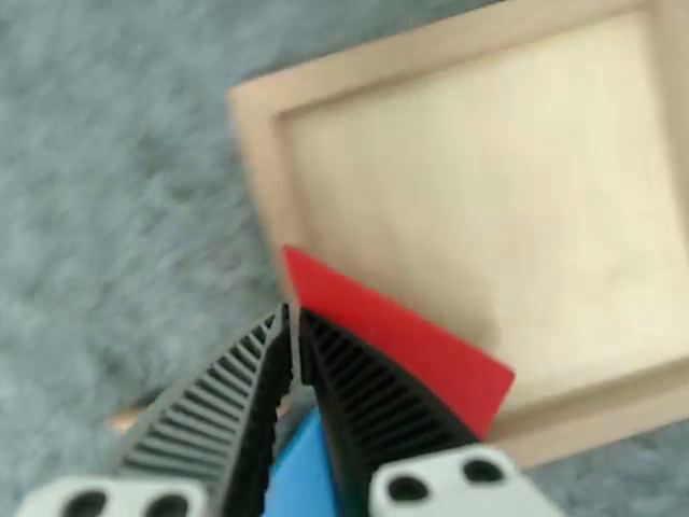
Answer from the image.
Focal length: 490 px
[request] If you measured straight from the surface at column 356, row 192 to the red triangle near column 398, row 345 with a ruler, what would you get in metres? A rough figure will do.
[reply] 0.04
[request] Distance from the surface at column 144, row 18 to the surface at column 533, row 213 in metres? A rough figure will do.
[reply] 0.11
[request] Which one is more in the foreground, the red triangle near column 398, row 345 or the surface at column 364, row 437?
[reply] surface at column 364, row 437
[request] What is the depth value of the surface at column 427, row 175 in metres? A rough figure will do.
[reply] 0.12
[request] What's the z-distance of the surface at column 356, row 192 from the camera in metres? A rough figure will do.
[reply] 0.13
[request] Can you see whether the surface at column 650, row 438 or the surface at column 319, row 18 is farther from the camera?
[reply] surface at column 650, row 438
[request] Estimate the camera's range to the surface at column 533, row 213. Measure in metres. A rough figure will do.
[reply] 0.13
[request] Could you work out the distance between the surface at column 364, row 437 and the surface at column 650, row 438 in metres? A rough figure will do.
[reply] 0.10
